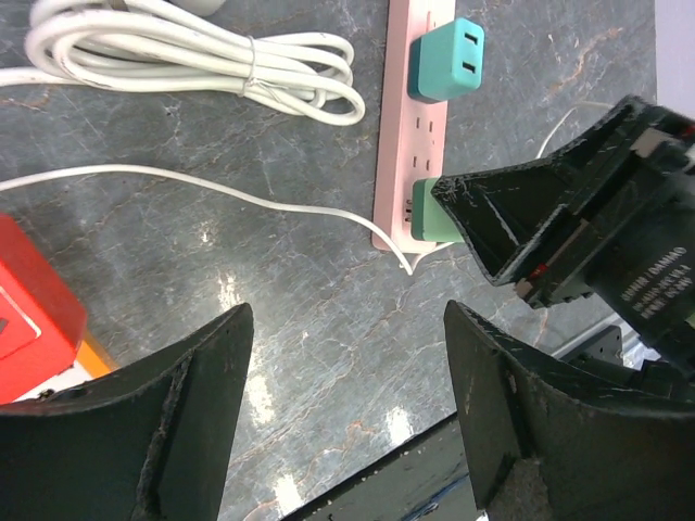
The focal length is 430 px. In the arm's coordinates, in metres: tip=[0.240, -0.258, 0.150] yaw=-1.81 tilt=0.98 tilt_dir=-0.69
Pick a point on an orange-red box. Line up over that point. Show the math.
Orange-red box: pixel (27, 304)
Spot straight below the gripper: (231, 285)
Error right in the picture: about -0.094 m
Error up in the picture: about 0.006 m (measured in the arm's xy plane; from this camera angle, the point appears below the landing spot)
Picture right, in the arm's axes = (cos(yaw), sin(yaw)) = (cos(-1.81), sin(-1.81)) = (-0.237, -0.972)
Picture up, in the arm's axes = (-sin(yaw), cos(yaw)) = (0.972, -0.237)
Move = error right * picture right + error up * picture up = -0.094 * (-0.237, -0.972) + 0.006 * (0.972, -0.237) = (0.028, 0.090) m
Goal = tip + move = (0.240, -0.258) + (0.028, 0.090) = (0.268, -0.168) m
Length of the move = sqrt(0.028^2 + 0.090^2) = 0.094 m
Lined up to begin with (within 0.02 m)? 0.094 >= 0.02, so no
